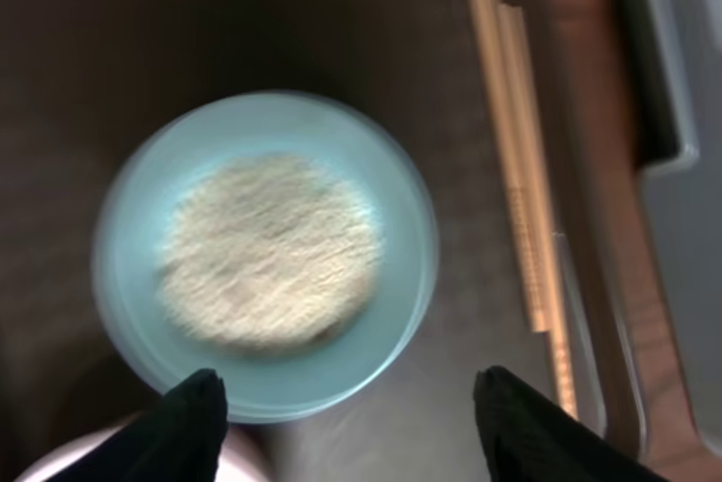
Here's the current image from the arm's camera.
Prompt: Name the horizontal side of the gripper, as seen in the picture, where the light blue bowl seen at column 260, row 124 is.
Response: left

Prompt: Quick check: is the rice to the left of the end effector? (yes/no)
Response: Yes

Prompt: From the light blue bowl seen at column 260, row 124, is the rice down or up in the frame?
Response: down

